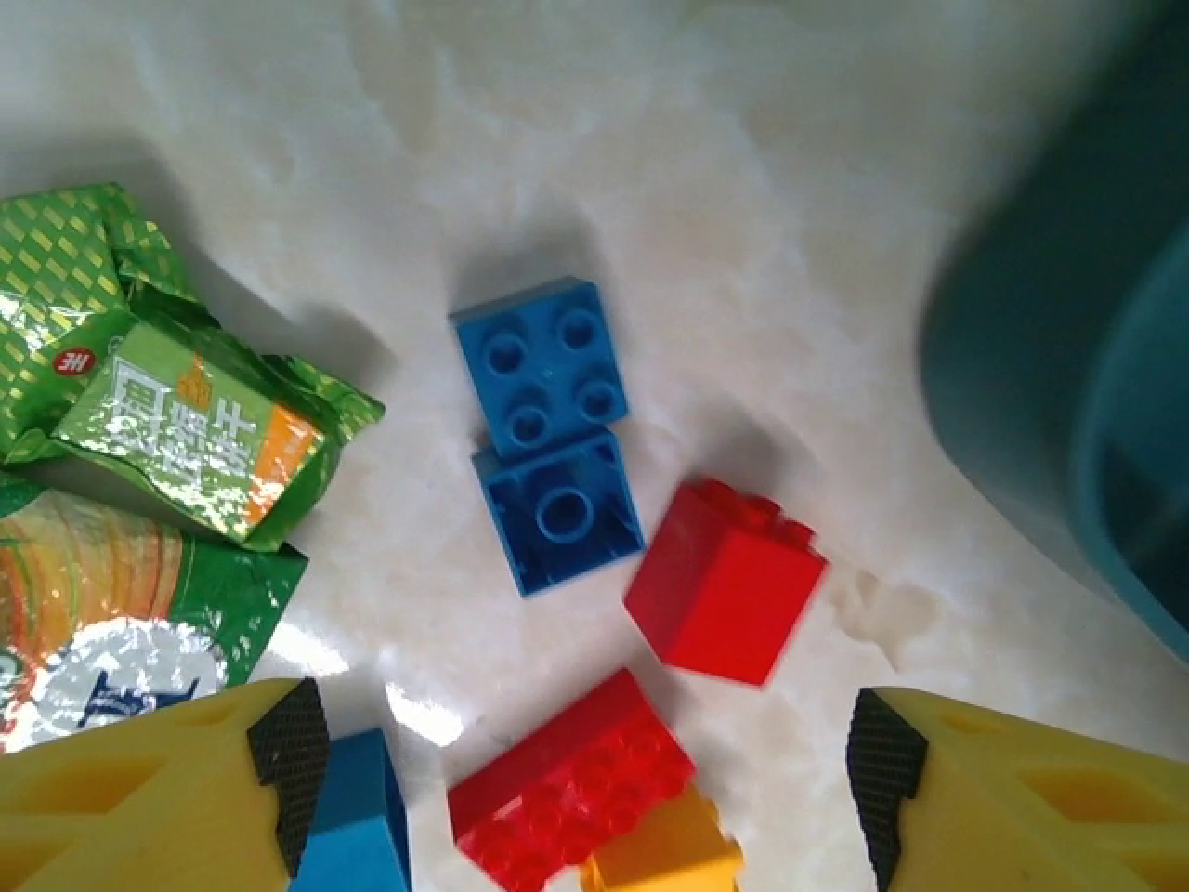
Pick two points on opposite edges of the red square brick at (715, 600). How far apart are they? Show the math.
Physical span: about 4.9 cm
Endpoints: (681, 670), (768, 498)
Span in the image = sqrt((768 - 681)^2 + (670 - 498)^2) = 193 px
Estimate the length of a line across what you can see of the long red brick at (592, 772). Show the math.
Physical span: about 6.3 cm
Endpoints: (469, 860), (663, 723)
Span in the image = sqrt((663 - 469)^2 + (860 - 723)^2) = 237 px
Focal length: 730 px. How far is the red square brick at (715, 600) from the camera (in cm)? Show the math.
Distance = focal length * physical span / span in the image = 730 * 4.9 / 193 = 18.5 cm
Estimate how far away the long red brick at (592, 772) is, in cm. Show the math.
Distance = focal length * physical span / span in the image = 730 * 6.3 / 237 = 19.4 cm
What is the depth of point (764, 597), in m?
0.179
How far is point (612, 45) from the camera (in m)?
0.159
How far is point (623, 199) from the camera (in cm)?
17.1
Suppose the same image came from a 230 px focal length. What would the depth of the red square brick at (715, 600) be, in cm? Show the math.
Distance = focal length * physical span / span in the image = 230 * 4.9 / 193 = 5.8 cm
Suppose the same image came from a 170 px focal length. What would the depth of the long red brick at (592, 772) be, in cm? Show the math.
Distance = focal length * physical span / span in the image = 170 * 6.3 / 237 = 4.5 cm
